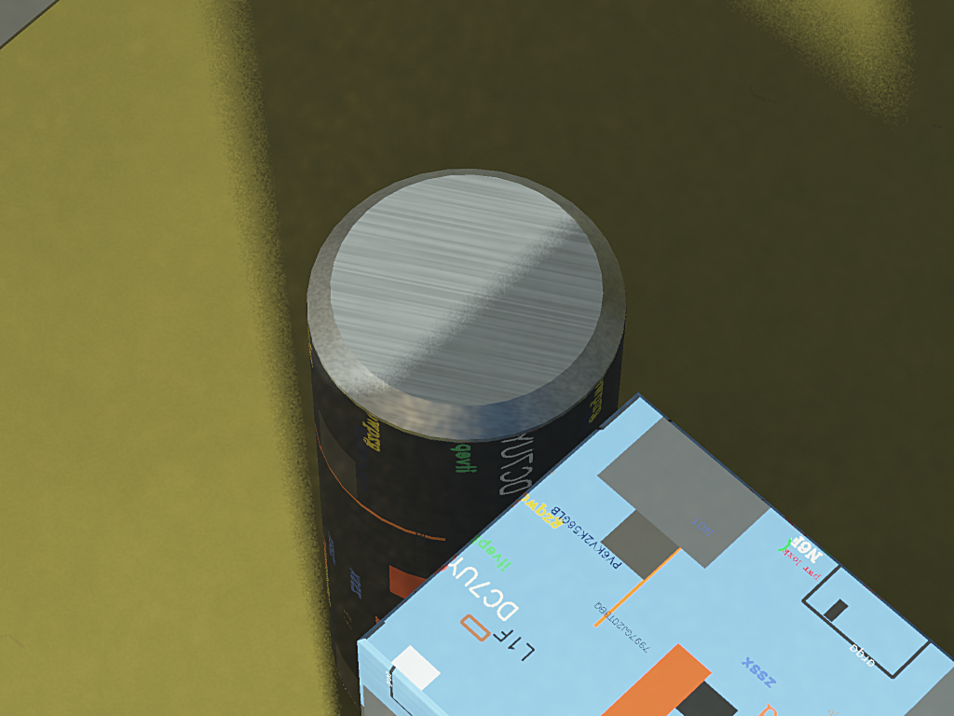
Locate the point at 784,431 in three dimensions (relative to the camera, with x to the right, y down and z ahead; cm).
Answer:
(6.5, 1.5, 65.2)

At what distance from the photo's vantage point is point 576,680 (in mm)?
440

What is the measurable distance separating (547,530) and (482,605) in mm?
16

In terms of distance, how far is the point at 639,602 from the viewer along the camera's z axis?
1.463 ft

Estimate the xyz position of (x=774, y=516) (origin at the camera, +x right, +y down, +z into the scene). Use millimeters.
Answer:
(43, 23, 453)

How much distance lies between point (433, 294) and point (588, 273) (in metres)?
0.026

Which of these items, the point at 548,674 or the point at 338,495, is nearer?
the point at 548,674

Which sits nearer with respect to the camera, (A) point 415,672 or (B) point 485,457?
(A) point 415,672

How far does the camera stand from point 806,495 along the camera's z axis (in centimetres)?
64.4

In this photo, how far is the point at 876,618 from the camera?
44.5 centimetres

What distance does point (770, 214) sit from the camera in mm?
680

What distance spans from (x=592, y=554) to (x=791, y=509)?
0.199 meters

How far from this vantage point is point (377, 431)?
507 mm

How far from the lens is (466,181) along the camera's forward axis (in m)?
0.522

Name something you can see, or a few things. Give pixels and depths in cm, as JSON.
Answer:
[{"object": "can", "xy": [448, 374], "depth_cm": 50.3}]

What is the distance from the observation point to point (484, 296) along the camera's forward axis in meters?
0.511

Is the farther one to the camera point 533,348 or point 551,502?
point 533,348

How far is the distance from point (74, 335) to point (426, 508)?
0.163 meters
